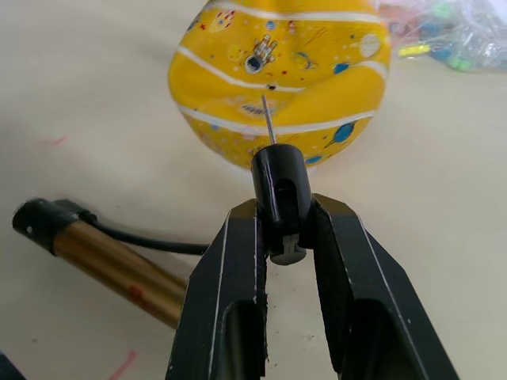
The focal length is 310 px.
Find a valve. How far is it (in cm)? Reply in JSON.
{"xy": [270, 88], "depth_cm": 25.0}
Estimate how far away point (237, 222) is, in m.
0.09
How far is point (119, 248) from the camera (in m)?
0.21
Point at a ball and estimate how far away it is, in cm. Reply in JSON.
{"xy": [278, 71], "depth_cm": 25.5}
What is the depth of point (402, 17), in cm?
48.7
